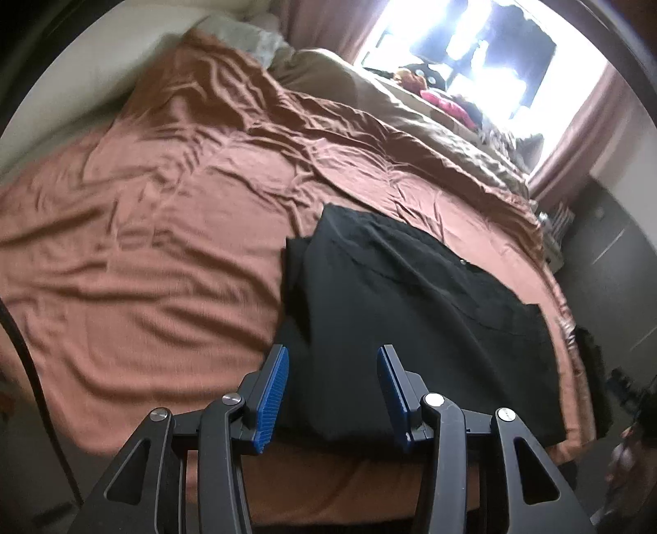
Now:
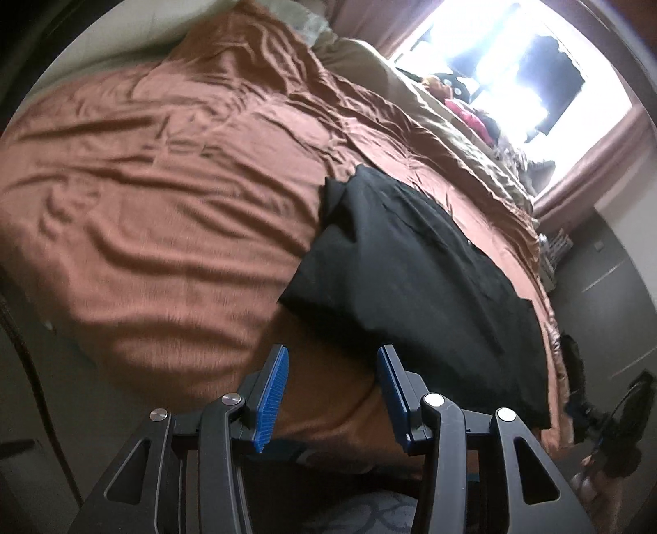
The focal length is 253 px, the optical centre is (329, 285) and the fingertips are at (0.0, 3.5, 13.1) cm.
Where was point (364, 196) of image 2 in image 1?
[327, 259]
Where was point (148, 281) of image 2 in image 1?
[126, 408]
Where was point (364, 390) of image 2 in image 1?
[345, 473]
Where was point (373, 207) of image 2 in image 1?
[338, 270]
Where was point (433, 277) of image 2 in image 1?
[418, 336]
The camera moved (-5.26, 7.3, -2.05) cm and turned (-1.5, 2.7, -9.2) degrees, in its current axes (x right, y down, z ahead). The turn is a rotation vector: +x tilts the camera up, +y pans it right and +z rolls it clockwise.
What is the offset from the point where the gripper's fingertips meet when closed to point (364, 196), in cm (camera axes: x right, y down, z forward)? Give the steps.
In image 1: (327, 259)
Lens distortion: too large to triangulate
Estimated depth ~ 29.2 cm
Right of the camera ~ 4.3 cm
Down from the camera ~ -10.8 cm
From the fingertips = (right, down, depth) - fingertips = (4.3, -10.8, 29.2) - (0.0, 3.5, 13.1) = (4.3, -14.3, 16.1) cm
Would closing now pinch that exact spot? no
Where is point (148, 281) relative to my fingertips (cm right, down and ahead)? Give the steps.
In image 1: (126, 408)
Lens distortion: too large to triangulate
Estimated depth ~ 15.1 cm
Right of the camera ~ -13.3 cm
Down from the camera ~ -0.3 cm
From the fingertips = (right, down, depth) - fingertips = (-13.3, -0.3, 15.1) - (0.0, 3.5, 13.1) = (-13.3, -3.8, 2.0) cm
Would closing now pinch that exact spot? no
